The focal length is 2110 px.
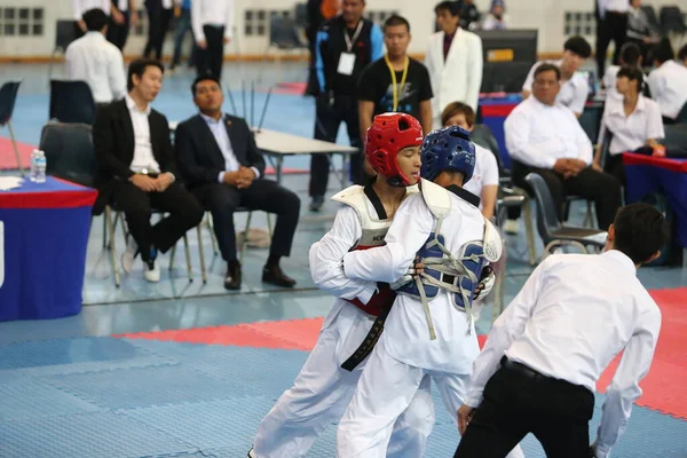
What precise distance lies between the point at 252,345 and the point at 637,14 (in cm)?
2435

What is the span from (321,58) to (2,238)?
21.5 ft

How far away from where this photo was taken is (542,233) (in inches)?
554

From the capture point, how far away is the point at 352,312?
7431 mm

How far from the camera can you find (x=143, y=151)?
14.5 meters

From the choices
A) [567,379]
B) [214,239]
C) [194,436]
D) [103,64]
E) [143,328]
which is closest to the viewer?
[567,379]

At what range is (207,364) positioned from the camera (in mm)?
11420

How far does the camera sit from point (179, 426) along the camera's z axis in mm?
9579

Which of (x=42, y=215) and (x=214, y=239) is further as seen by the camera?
(x=214, y=239)

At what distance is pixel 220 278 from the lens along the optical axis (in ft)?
48.2

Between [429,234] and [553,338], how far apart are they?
0.87 m

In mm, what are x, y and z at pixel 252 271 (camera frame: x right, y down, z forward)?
(-649, 306, 15081)

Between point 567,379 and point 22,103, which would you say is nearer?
point 567,379

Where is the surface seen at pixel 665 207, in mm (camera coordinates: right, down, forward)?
(2443, -161, 16022)

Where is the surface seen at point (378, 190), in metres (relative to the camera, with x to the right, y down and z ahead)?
(0.12, -0.13, 7.35)

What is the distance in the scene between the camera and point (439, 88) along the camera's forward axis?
17.8 m

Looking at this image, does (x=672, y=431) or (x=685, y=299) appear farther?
(x=685, y=299)

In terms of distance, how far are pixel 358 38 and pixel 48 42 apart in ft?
67.2

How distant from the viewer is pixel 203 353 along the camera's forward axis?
465 inches

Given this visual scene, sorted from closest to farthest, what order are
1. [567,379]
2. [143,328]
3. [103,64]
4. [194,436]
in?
1. [567,379]
2. [194,436]
3. [143,328]
4. [103,64]

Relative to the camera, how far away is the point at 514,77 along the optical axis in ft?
71.1

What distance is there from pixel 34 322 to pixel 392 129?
5963mm

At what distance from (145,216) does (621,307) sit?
25.4 feet
